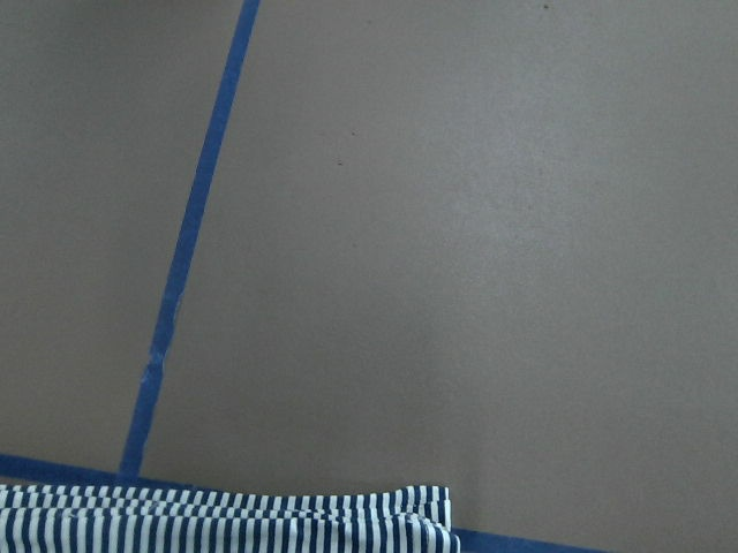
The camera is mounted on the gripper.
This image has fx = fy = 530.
closer to viewer the spot at (x=614, y=480) vs the spot at (x=564, y=212) = The spot at (x=614, y=480).
the spot at (x=220, y=287) z distance from camera = 11.1 in.
the spot at (x=50, y=290) depth value = 10.9 in.
depth at the spot at (x=182, y=394) = 10.5 in.
the spot at (x=572, y=157) z-depth = 12.6 in.
